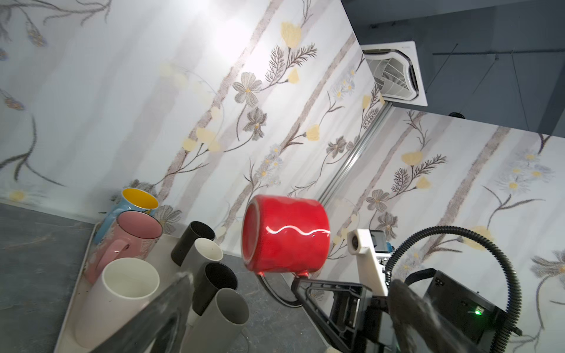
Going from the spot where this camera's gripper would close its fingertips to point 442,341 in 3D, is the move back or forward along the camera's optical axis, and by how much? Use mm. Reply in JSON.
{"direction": "back", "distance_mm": 33}

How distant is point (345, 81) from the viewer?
83.2 centimetres

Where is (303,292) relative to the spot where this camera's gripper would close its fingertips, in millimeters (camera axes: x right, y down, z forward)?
(17, 78, 135)

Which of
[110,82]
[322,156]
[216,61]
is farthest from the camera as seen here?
[322,156]

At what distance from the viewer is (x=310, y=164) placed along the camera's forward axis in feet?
2.966

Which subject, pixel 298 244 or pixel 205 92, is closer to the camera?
pixel 298 244

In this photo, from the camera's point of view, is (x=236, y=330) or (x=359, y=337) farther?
(x=236, y=330)

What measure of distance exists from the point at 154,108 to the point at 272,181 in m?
0.460

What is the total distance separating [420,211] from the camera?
2.429 ft

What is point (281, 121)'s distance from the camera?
74.0 centimetres

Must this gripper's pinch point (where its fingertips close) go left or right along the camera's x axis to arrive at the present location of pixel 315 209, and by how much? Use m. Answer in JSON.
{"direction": "right", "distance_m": 0.032}

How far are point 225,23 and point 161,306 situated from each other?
0.635 meters

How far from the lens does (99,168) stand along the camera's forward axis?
1.618 ft

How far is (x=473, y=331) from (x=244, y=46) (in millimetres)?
705

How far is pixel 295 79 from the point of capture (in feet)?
2.318

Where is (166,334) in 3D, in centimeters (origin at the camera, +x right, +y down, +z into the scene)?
(-5.0, 6.0, 8.0)

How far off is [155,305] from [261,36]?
26.61 inches

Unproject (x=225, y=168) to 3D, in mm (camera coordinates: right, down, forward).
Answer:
(-219, -21, 684)

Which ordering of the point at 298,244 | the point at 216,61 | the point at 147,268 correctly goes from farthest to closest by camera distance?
the point at 216,61 > the point at 147,268 > the point at 298,244

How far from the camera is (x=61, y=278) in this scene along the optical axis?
0.352 m

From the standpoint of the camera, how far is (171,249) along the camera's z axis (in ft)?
1.885

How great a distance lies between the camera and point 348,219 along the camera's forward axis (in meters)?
0.902

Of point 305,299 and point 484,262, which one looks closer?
point 305,299

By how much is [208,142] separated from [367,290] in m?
0.565

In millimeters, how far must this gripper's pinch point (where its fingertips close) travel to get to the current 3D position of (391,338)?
181

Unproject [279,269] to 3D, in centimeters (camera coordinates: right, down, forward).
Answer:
(-1.1, 9.6, 21.3)

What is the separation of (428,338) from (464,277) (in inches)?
30.09
